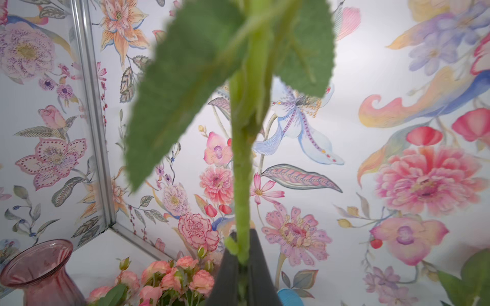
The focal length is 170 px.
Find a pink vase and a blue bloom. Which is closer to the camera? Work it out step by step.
Pink vase: pixel (50, 292), depth: about 36.0 cm
Blue bloom: pixel (434, 50), depth: about 24.5 cm
Comparison: 24.5 < 36.0
Closer to the camera: blue bloom
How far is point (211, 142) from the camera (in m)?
0.443
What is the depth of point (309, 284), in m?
0.414
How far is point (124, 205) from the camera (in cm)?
69.1
